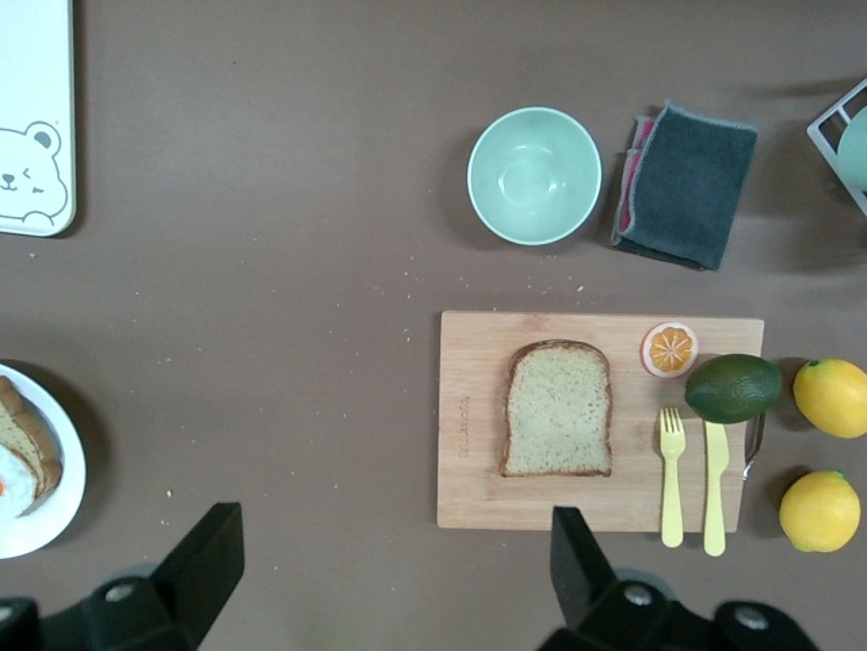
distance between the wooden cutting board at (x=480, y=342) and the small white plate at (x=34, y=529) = 523 millimetres
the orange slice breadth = 57 millimetres
